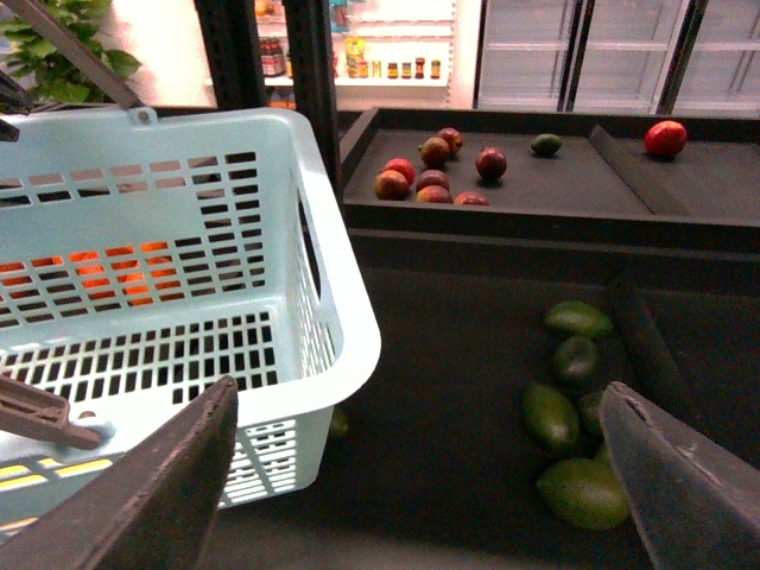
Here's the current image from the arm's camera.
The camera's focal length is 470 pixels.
TCP advance needed to reach the basket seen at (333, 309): 0.13 metres
lateral correction for the basket: left
